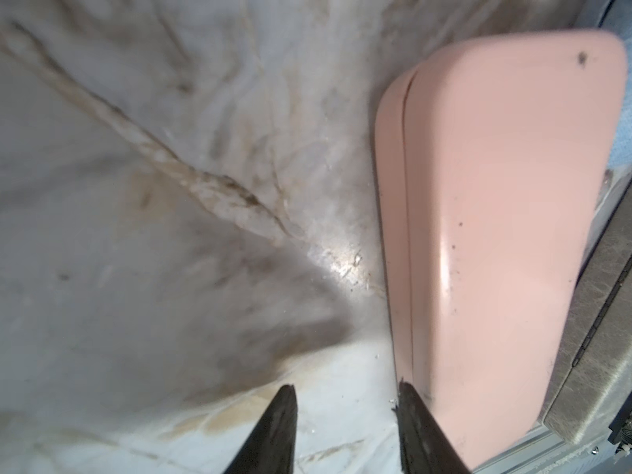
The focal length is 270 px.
The sideways and vertical offset from the gripper's axis to the pink case @ (x=496, y=122) is thirty-six millimetres right and eighty-four millimetres up.
In camera coordinates, the pink case @ (x=496, y=122) has a depth of sixty-four millimetres.
